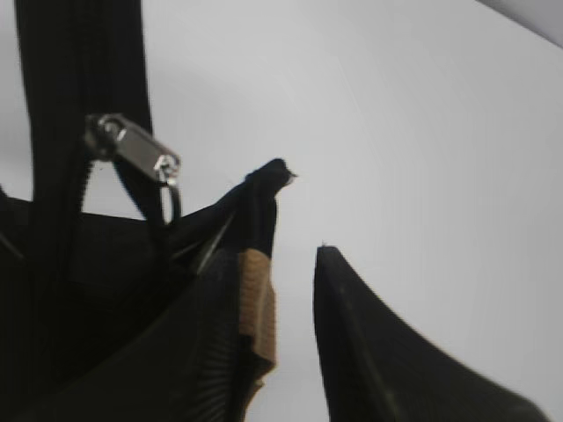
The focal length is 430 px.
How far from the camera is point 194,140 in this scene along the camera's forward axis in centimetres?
33.4

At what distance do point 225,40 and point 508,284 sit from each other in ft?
1.273

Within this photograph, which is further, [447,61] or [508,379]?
[447,61]

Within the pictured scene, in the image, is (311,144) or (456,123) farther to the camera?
(456,123)

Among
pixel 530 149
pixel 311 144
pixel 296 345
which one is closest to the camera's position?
pixel 296 345

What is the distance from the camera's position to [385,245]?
39.8 cm

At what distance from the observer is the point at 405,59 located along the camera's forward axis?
52.8 centimetres

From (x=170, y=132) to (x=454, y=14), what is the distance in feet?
1.642

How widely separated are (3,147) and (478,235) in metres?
0.446

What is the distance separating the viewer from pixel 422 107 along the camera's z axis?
20.14 inches

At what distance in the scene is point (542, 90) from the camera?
27.33 inches

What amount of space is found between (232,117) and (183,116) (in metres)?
0.043

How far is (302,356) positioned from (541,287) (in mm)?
343

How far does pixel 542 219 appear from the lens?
56.1 centimetres

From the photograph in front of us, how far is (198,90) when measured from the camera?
0.353 meters

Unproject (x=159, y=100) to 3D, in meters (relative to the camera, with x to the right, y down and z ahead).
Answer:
(-0.094, -0.072, 0.330)

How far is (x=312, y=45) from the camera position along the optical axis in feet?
1.473

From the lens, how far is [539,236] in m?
0.542

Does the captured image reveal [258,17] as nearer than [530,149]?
Yes

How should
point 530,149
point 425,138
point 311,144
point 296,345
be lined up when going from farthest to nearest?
point 530,149 > point 425,138 > point 311,144 > point 296,345

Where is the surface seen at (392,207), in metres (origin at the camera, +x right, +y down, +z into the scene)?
(0.107, 0.012, 0.423)

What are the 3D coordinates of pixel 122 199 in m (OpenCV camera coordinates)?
(-0.106, 0.003, 0.286)

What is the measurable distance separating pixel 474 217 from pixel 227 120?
0.994 feet
